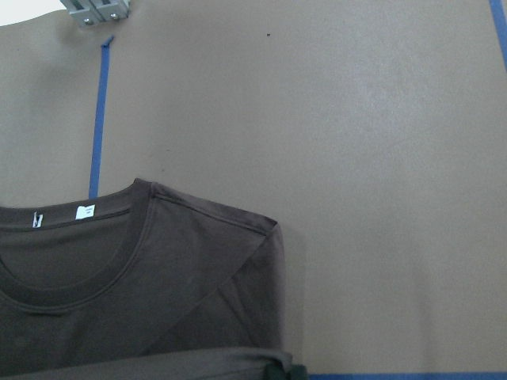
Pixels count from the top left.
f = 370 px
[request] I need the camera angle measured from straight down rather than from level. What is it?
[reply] 19 deg
